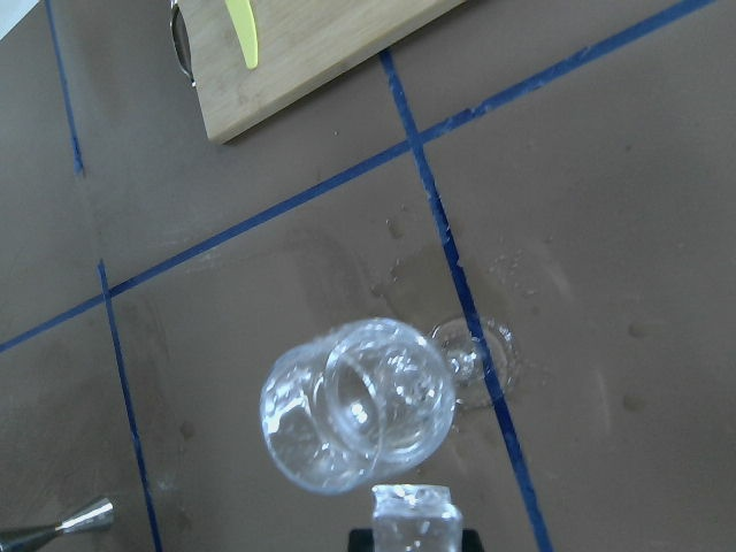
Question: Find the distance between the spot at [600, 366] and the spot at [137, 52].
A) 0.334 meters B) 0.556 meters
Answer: B

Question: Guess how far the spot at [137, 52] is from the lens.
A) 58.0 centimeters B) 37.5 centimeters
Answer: A

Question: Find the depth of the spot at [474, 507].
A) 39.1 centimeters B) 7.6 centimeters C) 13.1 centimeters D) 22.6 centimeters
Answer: A

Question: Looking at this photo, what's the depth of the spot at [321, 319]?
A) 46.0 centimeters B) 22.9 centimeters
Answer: A

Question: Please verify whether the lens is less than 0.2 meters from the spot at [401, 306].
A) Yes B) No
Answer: B

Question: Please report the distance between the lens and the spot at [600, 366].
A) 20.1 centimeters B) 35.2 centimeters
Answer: B

